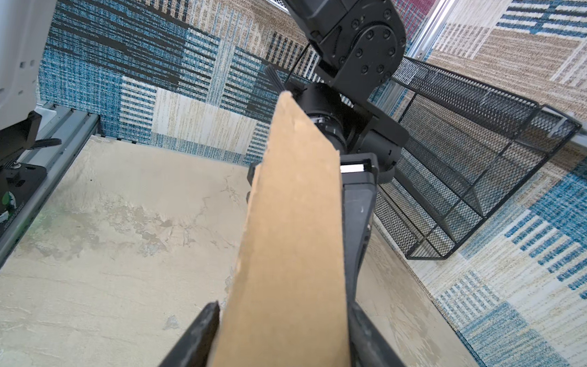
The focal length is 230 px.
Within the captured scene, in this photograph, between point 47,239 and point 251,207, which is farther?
point 47,239

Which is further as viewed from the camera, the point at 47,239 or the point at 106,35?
the point at 106,35

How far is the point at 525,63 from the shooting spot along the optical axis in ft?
1.61

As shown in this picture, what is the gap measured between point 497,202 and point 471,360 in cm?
27.9

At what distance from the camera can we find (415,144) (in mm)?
653

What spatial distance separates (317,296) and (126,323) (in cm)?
28.4

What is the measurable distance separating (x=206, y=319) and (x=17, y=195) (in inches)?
16.01

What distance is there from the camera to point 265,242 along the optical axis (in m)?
0.08

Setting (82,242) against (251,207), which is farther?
(82,242)

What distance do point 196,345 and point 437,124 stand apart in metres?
0.70

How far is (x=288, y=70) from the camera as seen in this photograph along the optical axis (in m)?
0.61

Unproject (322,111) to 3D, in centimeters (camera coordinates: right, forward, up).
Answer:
(2.6, 21.4, 6.1)

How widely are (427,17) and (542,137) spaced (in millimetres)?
425

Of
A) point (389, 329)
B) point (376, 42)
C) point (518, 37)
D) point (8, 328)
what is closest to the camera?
point (376, 42)

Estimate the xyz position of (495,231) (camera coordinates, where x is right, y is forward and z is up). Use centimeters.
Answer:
(41.0, 49.7, -9.3)

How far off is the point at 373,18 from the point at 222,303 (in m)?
0.34

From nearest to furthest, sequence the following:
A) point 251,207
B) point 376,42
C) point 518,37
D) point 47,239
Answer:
1. point 251,207
2. point 376,42
3. point 47,239
4. point 518,37

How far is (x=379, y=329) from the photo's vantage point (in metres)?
0.41

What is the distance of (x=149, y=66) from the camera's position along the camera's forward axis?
19.76 inches

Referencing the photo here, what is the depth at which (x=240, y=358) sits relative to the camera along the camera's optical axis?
2.42 inches

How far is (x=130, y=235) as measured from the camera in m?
0.33

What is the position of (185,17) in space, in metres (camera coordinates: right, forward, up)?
(-0.227, 0.478, 0.326)

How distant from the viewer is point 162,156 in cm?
50.4
